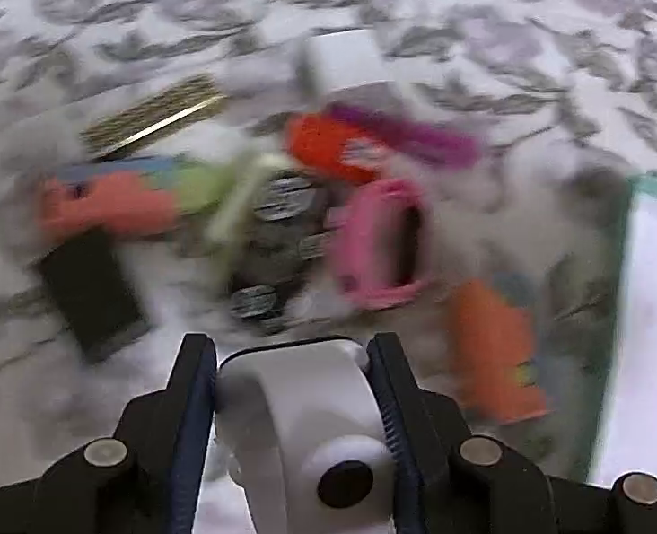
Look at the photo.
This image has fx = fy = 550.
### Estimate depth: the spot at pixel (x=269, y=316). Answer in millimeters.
220 mm.

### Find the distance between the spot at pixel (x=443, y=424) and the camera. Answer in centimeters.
8.8 cm.

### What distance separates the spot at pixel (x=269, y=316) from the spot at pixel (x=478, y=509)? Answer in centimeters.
15.6 cm.

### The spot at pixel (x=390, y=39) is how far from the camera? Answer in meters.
0.323 m.

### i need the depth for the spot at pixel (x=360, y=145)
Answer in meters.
0.274 m.

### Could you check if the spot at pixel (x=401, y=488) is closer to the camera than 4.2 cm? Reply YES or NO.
NO.

